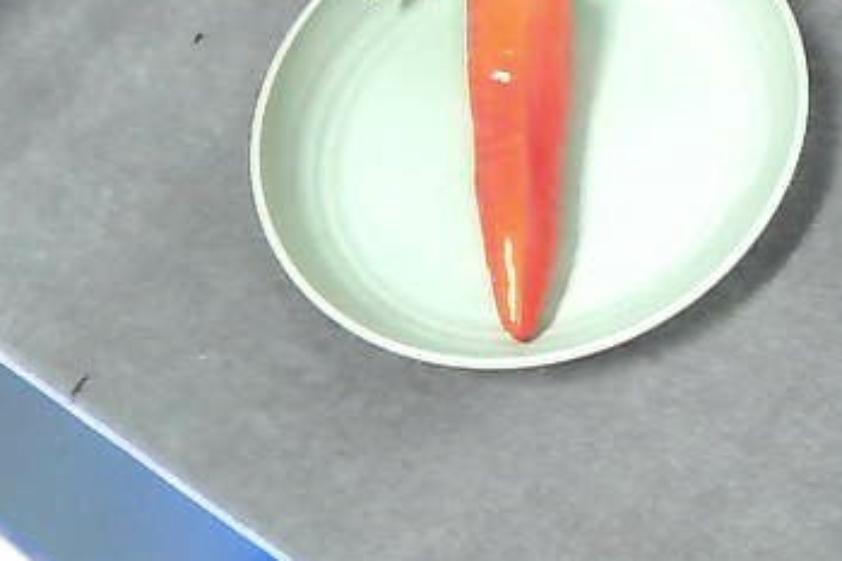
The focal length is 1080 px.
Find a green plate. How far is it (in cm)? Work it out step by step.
Location: (689, 51)
Edges: (254, 181), (806, 83)
Size in pixels = √((806 - 254)² + (181 - 83)²) = 561 px
Physical size ≈ 19.6 cm
Distance = focal length × physical size / size in pixels = 1080 × 19.6 / 561 = 37.7 cm
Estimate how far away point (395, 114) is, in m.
0.422
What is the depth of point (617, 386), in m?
0.369
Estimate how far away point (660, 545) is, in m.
0.348
